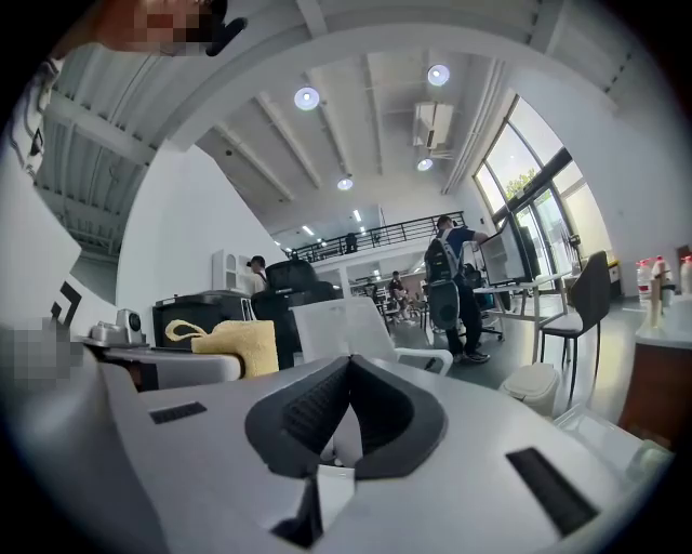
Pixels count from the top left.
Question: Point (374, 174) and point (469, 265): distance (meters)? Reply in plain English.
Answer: Estimated: 5.3 m.

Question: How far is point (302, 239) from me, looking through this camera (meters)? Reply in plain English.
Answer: I'd estimate 6.7 m.

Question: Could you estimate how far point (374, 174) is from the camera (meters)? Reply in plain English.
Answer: It's about 5.8 m away.

